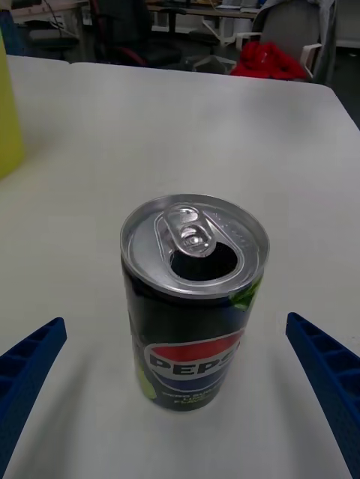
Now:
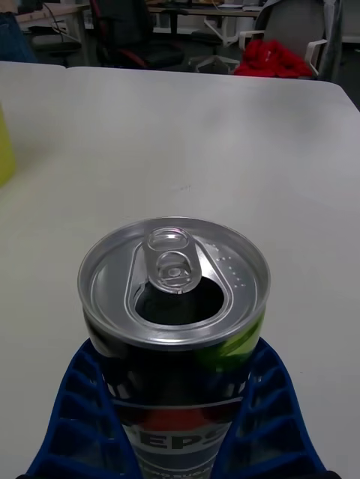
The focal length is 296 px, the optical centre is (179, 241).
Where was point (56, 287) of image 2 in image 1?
[69, 261]
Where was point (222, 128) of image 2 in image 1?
[219, 124]
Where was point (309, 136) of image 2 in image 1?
[301, 134]
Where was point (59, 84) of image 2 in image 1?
[62, 79]
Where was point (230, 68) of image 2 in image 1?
[227, 68]
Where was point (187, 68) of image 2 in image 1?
[185, 67]
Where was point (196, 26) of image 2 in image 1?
[194, 26]
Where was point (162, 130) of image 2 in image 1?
[163, 125]
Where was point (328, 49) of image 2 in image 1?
[323, 52]
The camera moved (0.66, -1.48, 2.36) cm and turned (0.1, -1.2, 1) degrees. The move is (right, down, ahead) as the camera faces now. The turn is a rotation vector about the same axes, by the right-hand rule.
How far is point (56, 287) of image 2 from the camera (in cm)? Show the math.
Match in image 1: (69, 261)
Lens distortion: small
Corrected for the turn = (69, 261) rotated by (-0.1, 1.2, -1) degrees = (76, 263)
Disparity in y = 263 - 287 = -24 px
Pixels from centre = 263 - 241 = 22 px
Depth = (focal length * move down - pixels from centre * move ahead) / disparity = (296 * (-1.48) - 22 * 2.36) / (-24) = (-438.08 - 51.92) / (-24) = -490 / (-24) = 20.4 cm
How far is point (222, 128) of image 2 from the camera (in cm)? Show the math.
Match in image 1: (219, 124)
Lens distortion: small
Corrected for the turn = (219, 124) rotated by (-0.1, 1.2, -1) degrees = (223, 124)
Disparity in y = 124 - 128 = -4 px, too small to triangulate
Depth by eye ~ 42.4 cm
